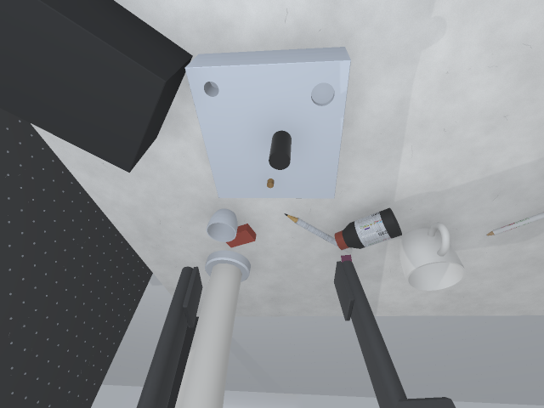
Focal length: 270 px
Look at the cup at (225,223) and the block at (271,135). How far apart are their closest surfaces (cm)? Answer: around 6.0cm
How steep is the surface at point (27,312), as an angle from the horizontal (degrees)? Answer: around 90°
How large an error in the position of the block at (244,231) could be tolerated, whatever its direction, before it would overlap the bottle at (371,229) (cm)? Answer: around 13.5cm
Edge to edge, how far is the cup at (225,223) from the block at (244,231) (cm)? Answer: around 0.7cm
